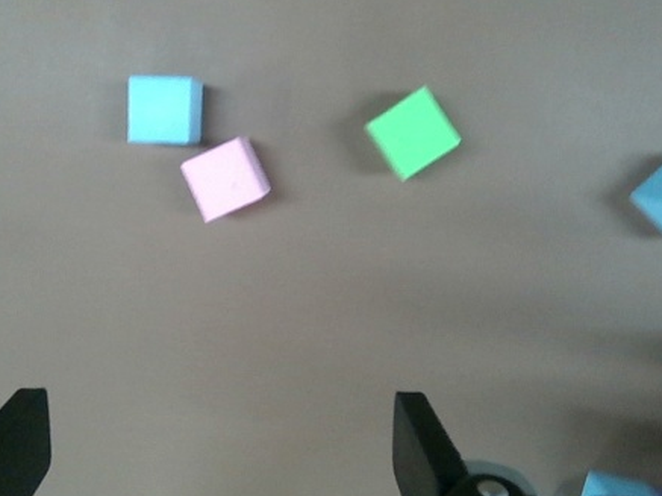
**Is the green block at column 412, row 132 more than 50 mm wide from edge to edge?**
Yep

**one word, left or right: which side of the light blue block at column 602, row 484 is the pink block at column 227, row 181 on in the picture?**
Left

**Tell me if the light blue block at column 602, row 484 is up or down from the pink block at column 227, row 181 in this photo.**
Down

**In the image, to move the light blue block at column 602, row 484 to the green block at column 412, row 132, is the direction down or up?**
Up

